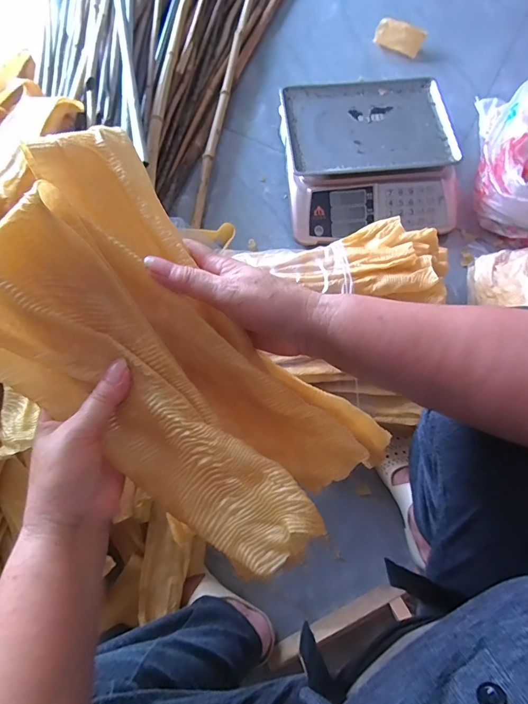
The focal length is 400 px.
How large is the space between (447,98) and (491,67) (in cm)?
13.2

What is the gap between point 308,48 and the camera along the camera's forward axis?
1048 millimetres

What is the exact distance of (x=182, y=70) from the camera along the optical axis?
897 mm

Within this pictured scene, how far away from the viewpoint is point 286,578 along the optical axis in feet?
2.18

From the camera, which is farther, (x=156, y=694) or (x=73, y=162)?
(x=156, y=694)

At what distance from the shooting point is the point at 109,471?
0.30 m

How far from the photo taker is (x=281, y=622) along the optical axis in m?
0.65

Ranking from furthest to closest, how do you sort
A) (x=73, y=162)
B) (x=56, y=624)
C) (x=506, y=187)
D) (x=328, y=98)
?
1. (x=328, y=98)
2. (x=506, y=187)
3. (x=73, y=162)
4. (x=56, y=624)

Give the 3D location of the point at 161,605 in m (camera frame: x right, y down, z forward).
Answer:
(-0.143, 0.352, 0.559)

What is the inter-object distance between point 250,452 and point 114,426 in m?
0.11

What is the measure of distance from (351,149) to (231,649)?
0.86m

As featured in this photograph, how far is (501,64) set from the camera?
3.357ft

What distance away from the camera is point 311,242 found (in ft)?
2.70

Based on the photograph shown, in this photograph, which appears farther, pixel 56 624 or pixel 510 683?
pixel 56 624

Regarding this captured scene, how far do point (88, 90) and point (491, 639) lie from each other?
0.96m

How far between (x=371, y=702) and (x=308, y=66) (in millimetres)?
1233

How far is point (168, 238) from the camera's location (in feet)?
0.99

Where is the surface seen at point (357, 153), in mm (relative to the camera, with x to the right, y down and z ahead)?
(188, -399, 807)

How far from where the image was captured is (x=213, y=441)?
0.29 m

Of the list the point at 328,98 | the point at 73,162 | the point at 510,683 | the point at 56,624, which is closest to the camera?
the point at 510,683

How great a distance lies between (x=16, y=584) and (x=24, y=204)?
0.781 ft

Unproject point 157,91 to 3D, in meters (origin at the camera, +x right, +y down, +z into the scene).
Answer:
(-0.225, -0.553, 0.854)

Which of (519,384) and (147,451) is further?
(147,451)
